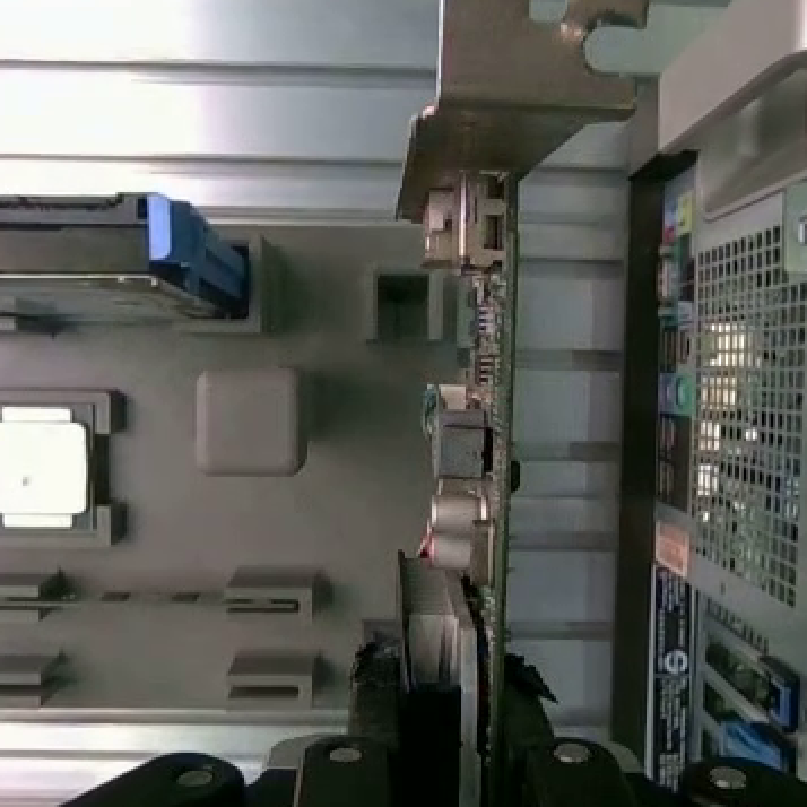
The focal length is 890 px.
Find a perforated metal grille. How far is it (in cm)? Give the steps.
Pixel: (751, 304)
Edges: (747, 579), (751, 235)
Apparent size = √((751 − 747)² + (579 − 235)²) = 344 px
Physical size ≈ 11.0 cm
Depth = focal length × physical size / apparent size = 890 × 11.0 / 344 = 28.5 cm
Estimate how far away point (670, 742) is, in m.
0.38
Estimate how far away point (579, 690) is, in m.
0.40
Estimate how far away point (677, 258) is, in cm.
35.3
